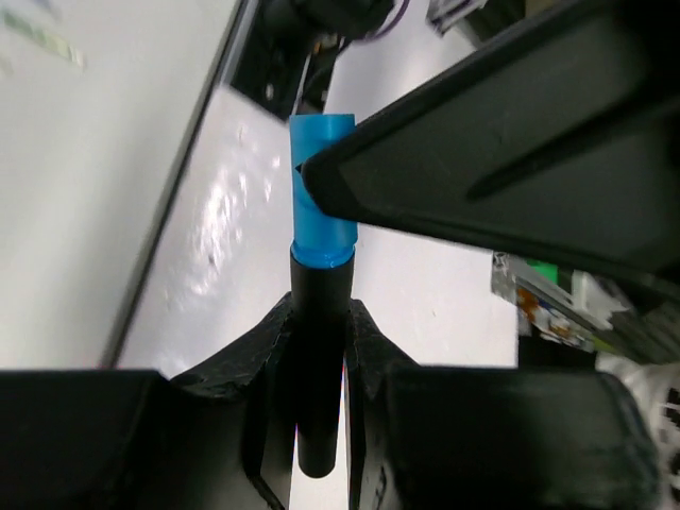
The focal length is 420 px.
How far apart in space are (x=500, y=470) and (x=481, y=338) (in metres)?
0.65

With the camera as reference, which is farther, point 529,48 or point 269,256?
point 269,256

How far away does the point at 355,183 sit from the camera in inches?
3.46

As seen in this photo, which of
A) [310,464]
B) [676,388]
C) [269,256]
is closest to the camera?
[310,464]

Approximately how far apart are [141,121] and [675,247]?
0.38m

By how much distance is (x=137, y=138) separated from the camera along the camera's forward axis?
0.35 meters

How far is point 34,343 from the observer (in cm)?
28.3

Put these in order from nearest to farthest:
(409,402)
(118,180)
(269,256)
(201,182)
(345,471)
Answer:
1. (409,402)
2. (345,471)
3. (118,180)
4. (201,182)
5. (269,256)

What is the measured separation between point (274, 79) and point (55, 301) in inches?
11.85

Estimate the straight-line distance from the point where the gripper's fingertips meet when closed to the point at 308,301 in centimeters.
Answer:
4.5

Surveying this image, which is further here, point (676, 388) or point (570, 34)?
point (676, 388)

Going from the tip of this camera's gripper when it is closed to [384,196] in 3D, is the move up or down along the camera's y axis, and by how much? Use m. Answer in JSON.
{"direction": "up", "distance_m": 0.030}

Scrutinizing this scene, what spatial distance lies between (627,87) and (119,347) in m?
0.34

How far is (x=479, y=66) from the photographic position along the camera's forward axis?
78 mm

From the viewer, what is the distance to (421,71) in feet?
2.13

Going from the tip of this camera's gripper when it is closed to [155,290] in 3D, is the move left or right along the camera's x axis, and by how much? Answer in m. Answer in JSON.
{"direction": "left", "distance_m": 0.143}

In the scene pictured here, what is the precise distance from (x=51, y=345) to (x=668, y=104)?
350 mm

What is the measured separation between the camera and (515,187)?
8.6cm

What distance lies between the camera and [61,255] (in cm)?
30.2

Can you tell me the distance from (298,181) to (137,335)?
281mm

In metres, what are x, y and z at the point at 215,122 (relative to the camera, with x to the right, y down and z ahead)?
(-0.119, -0.130, 0.397)

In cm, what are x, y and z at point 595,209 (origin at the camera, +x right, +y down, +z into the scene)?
(5.4, -1.0, 8.7)

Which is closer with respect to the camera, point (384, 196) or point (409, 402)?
point (409, 402)

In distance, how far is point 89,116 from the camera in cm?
33.0

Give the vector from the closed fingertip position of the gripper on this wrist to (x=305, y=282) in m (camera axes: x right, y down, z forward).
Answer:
(-0.002, -0.011, -0.046)

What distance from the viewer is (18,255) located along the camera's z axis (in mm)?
285

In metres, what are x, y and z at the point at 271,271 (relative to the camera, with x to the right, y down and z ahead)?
(-0.068, 0.013, 0.414)
